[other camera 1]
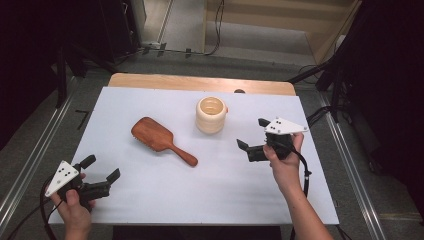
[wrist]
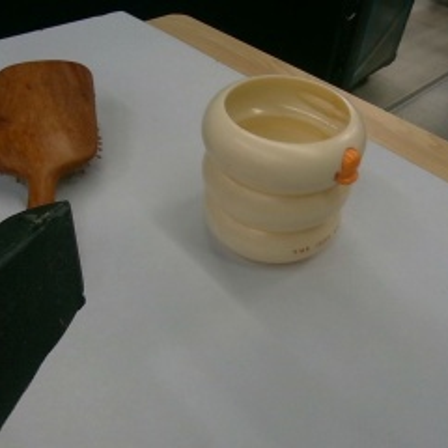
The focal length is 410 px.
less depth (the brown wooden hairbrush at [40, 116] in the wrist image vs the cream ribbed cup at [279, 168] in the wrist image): the cream ribbed cup
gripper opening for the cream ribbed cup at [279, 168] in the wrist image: 0.10m
